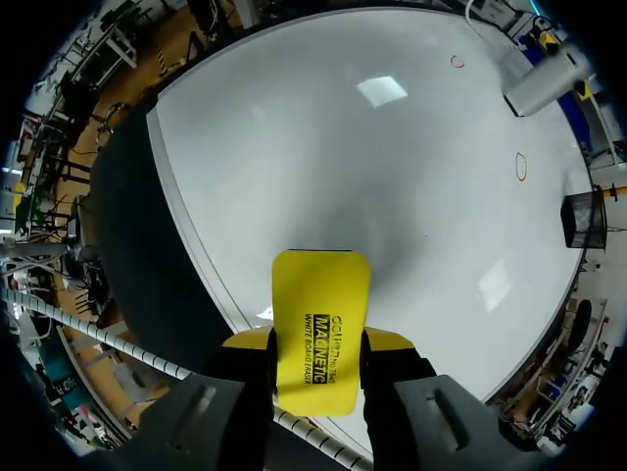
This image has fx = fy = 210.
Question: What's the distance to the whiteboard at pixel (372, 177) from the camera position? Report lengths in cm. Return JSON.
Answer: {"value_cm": 15.2}

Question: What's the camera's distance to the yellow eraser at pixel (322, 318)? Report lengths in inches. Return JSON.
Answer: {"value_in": 3.5}

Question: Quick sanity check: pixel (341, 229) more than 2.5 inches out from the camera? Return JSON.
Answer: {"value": true}

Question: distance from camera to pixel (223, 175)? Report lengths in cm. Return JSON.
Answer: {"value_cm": 15.3}

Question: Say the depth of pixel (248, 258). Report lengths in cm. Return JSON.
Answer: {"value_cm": 15.3}

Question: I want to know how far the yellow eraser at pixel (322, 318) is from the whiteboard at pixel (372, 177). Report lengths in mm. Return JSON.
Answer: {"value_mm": 112}

